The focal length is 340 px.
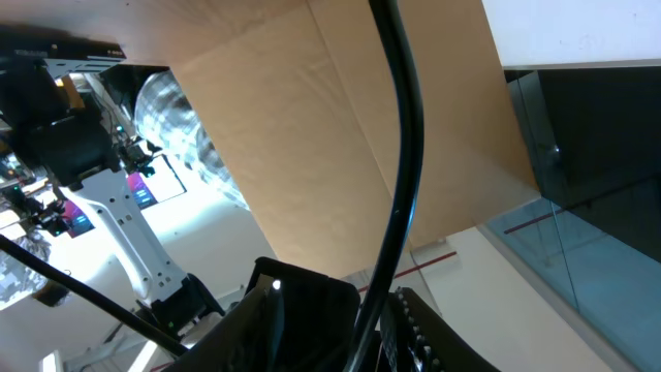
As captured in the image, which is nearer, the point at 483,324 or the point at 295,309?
the point at 295,309

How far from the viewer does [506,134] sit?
94.7cm

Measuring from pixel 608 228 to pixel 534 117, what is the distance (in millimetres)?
342

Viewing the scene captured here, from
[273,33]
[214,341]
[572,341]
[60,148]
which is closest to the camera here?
[214,341]

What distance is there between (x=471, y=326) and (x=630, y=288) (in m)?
1.394

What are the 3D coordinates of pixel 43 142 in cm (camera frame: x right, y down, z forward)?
(-33.3, -5.1, 38.2)

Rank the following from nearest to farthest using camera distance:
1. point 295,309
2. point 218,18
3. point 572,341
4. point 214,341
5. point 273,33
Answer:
point 214,341, point 295,309, point 218,18, point 273,33, point 572,341

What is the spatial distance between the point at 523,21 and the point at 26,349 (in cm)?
504.0

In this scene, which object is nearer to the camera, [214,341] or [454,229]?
[214,341]

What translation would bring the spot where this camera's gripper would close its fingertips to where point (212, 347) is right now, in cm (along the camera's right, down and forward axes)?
(-2.1, -0.4, -3.4)

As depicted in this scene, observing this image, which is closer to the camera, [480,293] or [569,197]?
[569,197]

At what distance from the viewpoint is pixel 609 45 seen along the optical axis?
21.34 inches

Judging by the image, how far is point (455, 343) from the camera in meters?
0.063

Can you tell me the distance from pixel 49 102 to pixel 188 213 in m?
3.429

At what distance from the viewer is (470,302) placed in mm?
2335

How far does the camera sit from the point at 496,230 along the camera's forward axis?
73.47 inches

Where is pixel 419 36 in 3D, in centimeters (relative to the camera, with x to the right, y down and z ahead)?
(22.9, -39.4, 88.1)

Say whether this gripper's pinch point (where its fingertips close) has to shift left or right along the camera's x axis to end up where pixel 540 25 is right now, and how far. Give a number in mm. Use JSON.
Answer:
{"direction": "right", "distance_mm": 426}

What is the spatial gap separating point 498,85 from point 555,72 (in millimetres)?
138

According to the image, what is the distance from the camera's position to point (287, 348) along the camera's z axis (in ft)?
0.579

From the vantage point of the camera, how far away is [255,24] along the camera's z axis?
0.856 meters

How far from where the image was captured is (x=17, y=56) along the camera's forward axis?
36.8cm

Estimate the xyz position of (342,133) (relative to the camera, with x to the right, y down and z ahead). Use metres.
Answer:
(0.026, -0.149, 0.955)

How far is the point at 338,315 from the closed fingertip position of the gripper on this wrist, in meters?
0.097

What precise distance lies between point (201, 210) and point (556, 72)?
11.187ft

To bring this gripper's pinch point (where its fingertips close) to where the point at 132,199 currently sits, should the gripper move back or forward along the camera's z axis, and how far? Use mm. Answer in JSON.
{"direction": "forward", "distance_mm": 348}

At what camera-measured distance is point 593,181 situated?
0.830m
